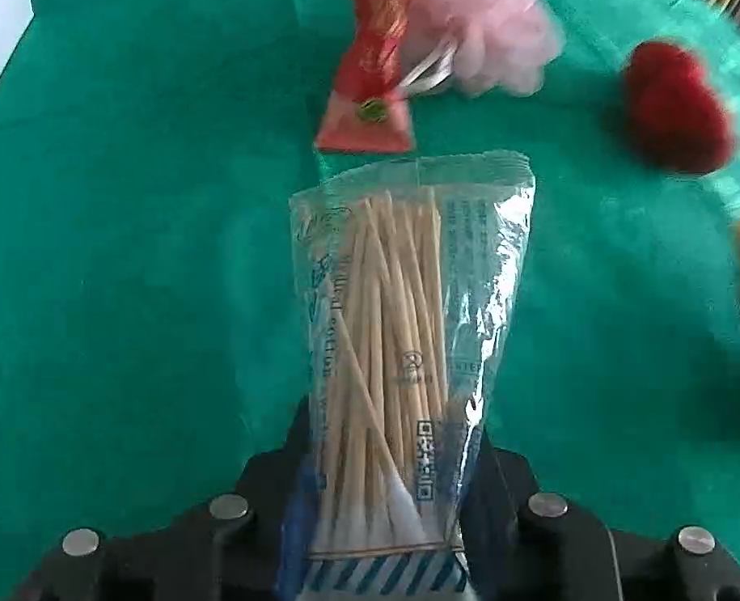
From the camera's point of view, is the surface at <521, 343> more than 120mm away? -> yes
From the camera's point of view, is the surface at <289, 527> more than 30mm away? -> yes
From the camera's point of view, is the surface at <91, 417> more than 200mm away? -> no
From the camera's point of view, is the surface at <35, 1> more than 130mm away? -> yes
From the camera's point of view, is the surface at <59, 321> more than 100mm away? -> yes
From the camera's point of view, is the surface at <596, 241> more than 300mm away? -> no
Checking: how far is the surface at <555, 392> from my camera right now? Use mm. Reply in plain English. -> Roughly 164mm.
